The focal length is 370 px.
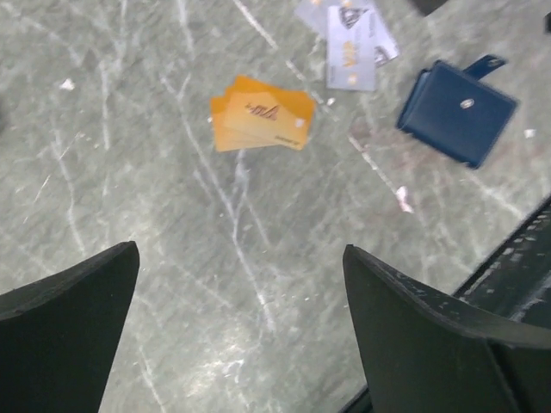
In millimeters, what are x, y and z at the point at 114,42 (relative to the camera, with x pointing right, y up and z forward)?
(-154, 157, 347)

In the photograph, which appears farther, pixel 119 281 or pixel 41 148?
pixel 41 148

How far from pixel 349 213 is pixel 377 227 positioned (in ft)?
0.12

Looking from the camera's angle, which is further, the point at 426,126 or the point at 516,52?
the point at 516,52

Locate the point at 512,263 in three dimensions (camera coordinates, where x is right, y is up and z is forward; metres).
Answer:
(0.277, -0.067, 0.446)

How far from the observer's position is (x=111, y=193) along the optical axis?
35.0 centimetres

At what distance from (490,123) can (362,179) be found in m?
0.14

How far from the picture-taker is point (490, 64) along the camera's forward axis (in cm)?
40.1

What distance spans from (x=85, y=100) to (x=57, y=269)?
0.538 ft

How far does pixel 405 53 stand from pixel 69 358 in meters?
0.43

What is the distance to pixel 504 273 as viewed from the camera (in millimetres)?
444

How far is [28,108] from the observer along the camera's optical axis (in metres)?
0.33

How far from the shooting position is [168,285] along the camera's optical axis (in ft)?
1.19

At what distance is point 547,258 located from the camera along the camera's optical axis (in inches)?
17.95

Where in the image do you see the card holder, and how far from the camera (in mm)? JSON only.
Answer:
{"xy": [459, 111], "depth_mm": 395}

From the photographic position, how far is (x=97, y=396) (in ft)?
0.37

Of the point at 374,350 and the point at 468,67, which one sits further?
the point at 468,67

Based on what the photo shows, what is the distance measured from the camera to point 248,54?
37.6 cm
